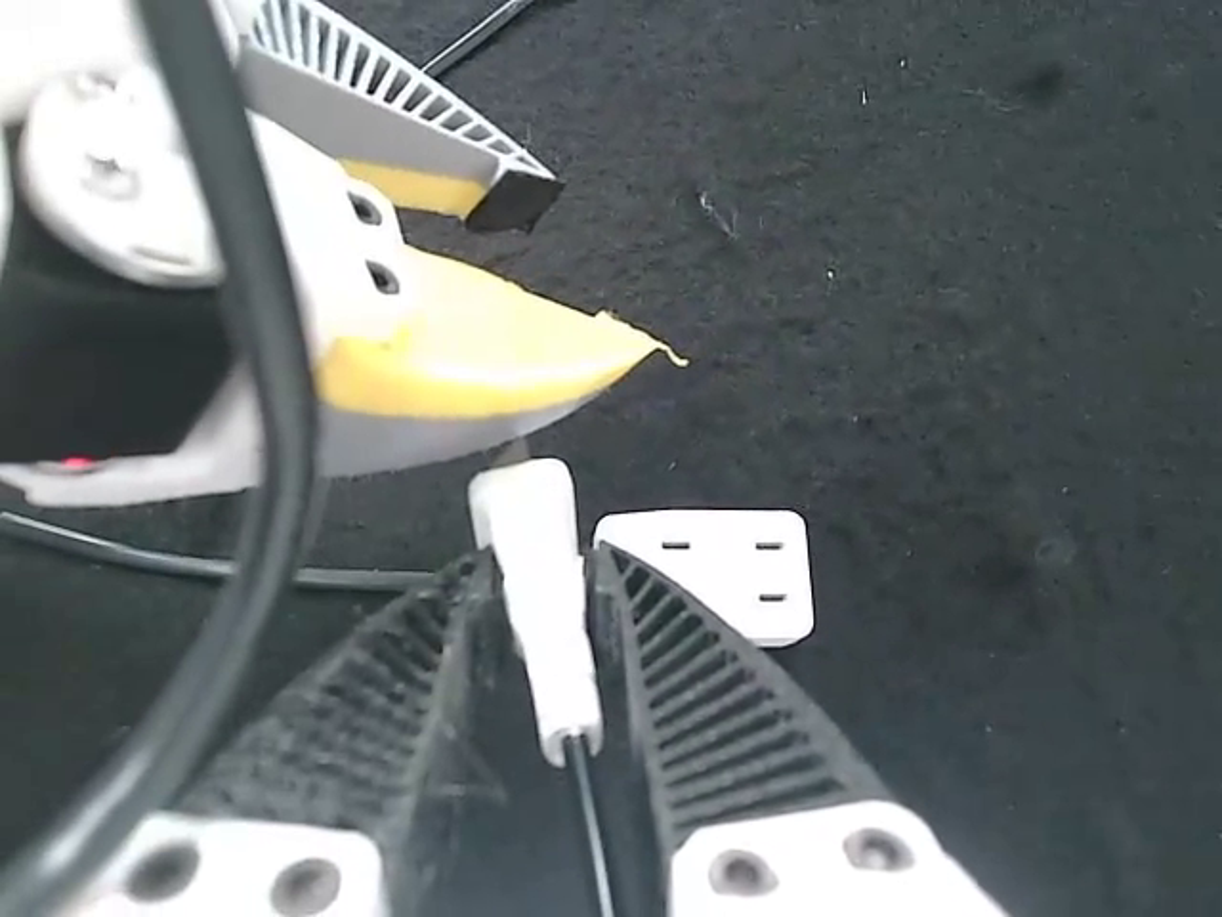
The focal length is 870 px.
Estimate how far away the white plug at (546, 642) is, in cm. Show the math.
True size ~ 3.8 cm
Edge pixels: (516, 464), (563, 743)
Apparent size = sqrt((563 - 516)**2 + (743 - 464)**2) = 283 px
Distance from the camera = focal length * true size / apparent size = 870 * 3.8 / 283 = 11.7 cm
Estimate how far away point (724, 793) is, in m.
0.08
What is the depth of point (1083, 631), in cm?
21.8
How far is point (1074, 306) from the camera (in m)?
0.25
